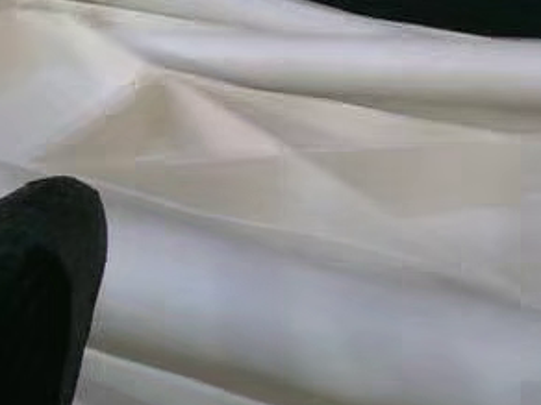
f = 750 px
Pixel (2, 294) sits 7.2 centimeters from the camera.
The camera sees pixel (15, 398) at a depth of 7.5 centimeters.
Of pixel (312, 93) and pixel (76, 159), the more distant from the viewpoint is pixel (312, 93).
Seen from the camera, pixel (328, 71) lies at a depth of 32.1 centimeters.
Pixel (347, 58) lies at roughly 32.4 centimeters from the camera.
